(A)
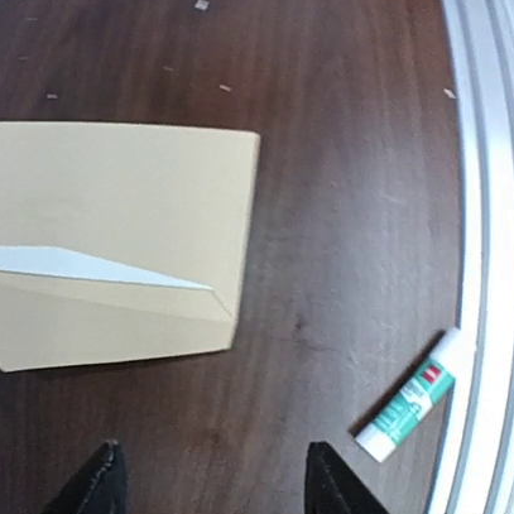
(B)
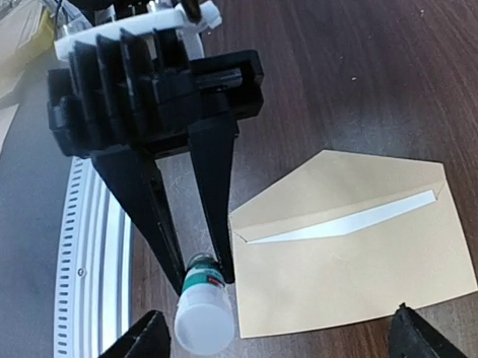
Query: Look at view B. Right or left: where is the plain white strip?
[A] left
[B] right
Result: [B]
